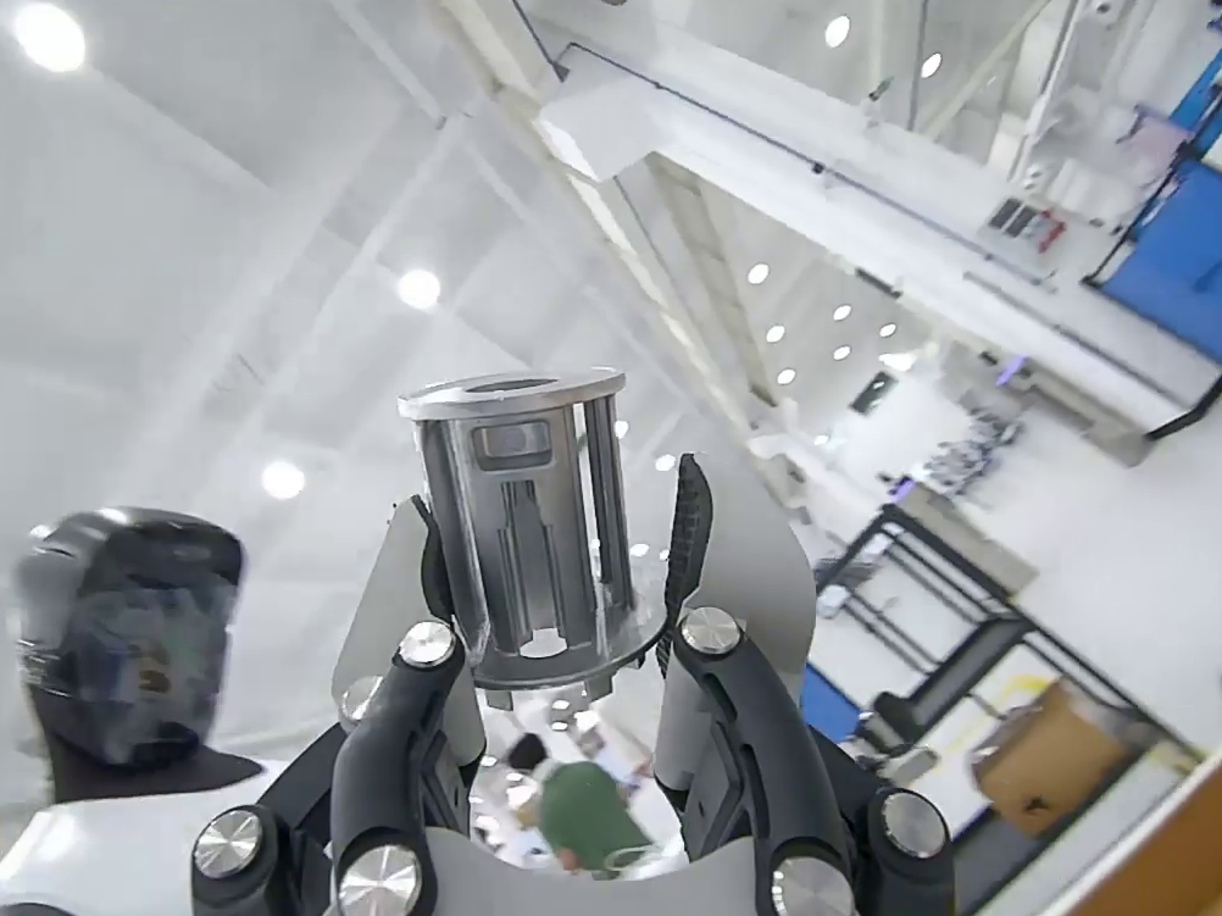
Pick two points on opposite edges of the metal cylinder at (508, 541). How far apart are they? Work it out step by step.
Real span: about 3.5 cm
Edge pixels: (443, 552), (626, 522)
Apparent span = sqrt((626 - 443)^2 + (552 - 522)^2) = 185 px
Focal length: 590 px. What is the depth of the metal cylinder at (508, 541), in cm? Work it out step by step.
Depth = focal length * real span / apparent span = 590 * 3.5 / 185 = 11.2 cm
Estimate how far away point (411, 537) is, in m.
0.11
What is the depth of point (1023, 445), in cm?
455.3
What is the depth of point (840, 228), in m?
3.72
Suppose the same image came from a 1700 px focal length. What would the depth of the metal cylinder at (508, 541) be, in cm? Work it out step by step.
Depth = focal length * real span / apparent span = 1700 * 3.5 / 185 = 32.2 cm
